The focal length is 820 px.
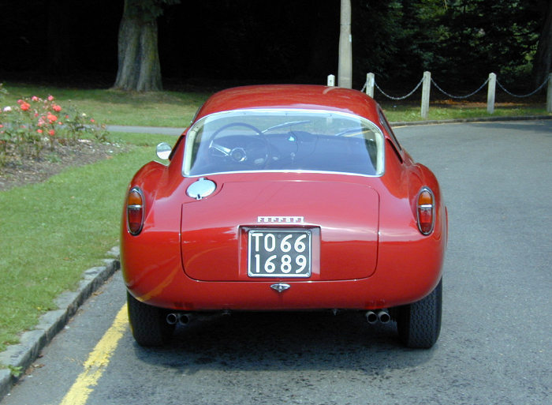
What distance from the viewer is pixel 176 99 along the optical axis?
27.2 m

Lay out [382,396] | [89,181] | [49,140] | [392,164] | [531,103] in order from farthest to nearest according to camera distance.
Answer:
[531,103] > [49,140] > [89,181] > [392,164] > [382,396]

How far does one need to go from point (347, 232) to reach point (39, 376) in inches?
73.7

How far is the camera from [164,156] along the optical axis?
582 centimetres

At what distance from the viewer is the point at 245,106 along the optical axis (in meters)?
5.60

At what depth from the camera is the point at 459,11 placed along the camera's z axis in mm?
40094

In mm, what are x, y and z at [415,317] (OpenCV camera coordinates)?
(830, 682, 4871)

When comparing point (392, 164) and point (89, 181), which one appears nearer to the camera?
point (392, 164)

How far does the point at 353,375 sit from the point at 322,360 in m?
0.29

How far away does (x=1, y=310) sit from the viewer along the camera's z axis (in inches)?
207

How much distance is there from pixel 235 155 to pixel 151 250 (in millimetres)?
987

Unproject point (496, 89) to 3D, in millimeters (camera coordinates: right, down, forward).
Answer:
(9596, -4910, 35781)

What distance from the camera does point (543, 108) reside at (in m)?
27.8

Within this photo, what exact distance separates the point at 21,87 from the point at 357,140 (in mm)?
26387

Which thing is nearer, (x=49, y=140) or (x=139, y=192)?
(x=139, y=192)

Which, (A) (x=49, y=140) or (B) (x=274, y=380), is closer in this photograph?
(B) (x=274, y=380)

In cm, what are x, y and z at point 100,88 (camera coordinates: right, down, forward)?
(-685, -447, 3209)

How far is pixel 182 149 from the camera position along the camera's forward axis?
209 inches

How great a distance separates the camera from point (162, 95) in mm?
27203

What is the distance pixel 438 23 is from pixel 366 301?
129 feet

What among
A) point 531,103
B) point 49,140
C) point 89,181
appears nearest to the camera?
point 89,181

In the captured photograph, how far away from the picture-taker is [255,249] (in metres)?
4.41

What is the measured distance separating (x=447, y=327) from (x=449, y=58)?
37.3 meters
